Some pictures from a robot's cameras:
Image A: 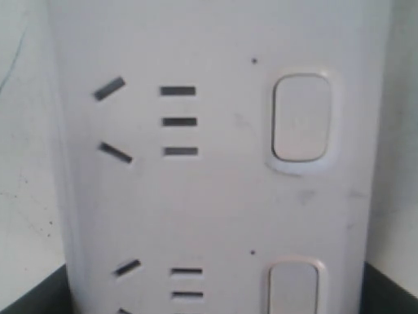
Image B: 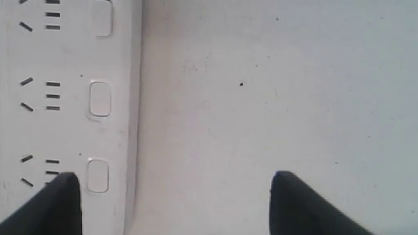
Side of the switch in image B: left.
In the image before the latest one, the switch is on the right.
